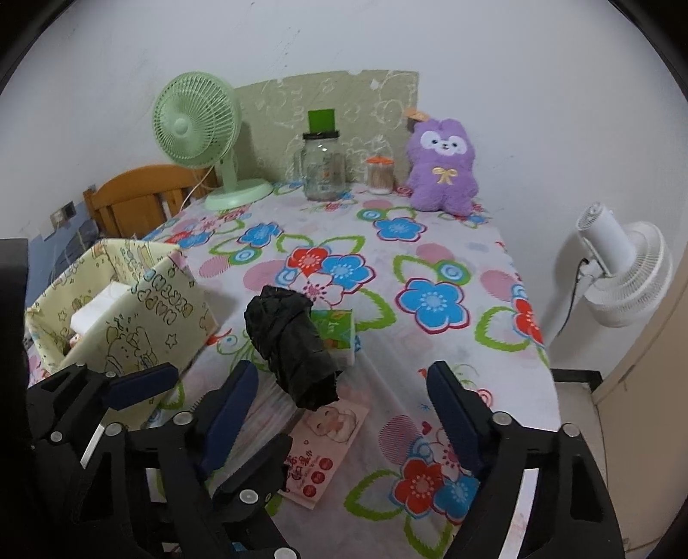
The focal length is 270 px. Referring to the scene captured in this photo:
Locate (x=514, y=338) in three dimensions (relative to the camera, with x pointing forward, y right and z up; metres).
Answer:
(0.222, 0.173, -0.044)

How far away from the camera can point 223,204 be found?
0.524 metres

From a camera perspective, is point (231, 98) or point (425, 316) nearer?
point (425, 316)

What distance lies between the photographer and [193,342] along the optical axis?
0.706 ft

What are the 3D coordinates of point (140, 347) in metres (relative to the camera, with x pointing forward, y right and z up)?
(0.157, -0.153, -0.040)

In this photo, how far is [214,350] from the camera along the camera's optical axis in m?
0.230

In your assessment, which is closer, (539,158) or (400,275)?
(400,275)

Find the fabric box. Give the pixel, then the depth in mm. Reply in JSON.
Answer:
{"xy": [129, 318], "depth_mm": 145}

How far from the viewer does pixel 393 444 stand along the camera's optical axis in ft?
0.523

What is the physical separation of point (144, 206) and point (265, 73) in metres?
0.681

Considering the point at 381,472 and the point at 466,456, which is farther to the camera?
the point at 381,472

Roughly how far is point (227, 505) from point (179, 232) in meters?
0.533

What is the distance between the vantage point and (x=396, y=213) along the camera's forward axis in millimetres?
446

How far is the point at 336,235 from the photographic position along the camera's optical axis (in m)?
0.388

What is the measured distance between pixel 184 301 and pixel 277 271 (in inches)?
5.55

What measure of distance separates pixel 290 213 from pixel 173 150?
296 mm

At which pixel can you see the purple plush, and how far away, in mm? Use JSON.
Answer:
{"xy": [445, 168], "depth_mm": 415}

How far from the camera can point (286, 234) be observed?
0.404 metres

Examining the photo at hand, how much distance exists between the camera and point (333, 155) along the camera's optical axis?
17.93 inches
